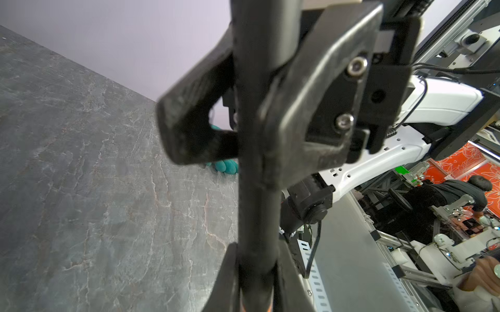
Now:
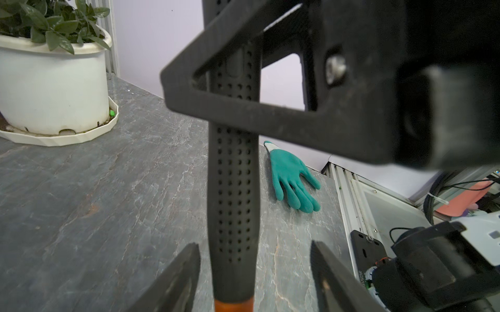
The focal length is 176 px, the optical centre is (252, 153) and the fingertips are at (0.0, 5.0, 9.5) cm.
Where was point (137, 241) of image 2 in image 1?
[56, 208]
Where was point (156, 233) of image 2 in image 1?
[79, 198]
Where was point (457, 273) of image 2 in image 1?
[312, 190]
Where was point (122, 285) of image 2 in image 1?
[45, 247]
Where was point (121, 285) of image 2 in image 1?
[44, 247]
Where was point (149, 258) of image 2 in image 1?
[75, 220]
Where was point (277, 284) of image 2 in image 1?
[207, 226]
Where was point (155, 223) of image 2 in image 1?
[76, 189]
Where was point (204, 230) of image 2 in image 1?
[135, 193]
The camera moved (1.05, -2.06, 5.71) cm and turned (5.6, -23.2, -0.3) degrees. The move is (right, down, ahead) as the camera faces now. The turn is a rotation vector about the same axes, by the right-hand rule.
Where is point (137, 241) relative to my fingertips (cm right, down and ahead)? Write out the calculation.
Match in image 1: (56, 208)
Lens distortion: small
Corrected for the turn = (56, 208) rotated by (-5.6, 23.2, 0.3) degrees = (167, 209)
Disparity in y = 209 - 241 = -32 px
Pixels from centre = 209 - 153 = 56 px
Depth = (focal length * move down - pixels from centre * move ahead) / disparity = (176 * (-2.06) - 56 * 5.71) / (-32) = (-362.56 - 319.76) / (-32) = -682.32 / (-32) = 21.3 cm
Right of the camera ~ -14.0 cm
Down from the camera ~ 10.0 cm
From the fingertips = (right, down, depth) - fingertips = (-14.0, 10.0, 21.3) - (0.0, 5.0, 9.5) = (-14.0, 5.0, 11.8) cm
If I closed now, would that point be between the fingertips? no
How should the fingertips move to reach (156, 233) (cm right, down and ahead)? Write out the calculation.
Match in image 1: (79, 198)
Lens distortion: small, but non-square pixels can throw off triangulation
Estimated depth ~ 23.7 cm
Right of the camera ~ -12.9 cm
Down from the camera ~ 10.1 cm
From the fingertips = (right, down, depth) - fingertips = (-12.9, 10.1, 23.7) - (0.0, 5.0, 9.5) = (-12.9, 5.1, 14.2) cm
If I closed now, would that point be between the fingertips? no
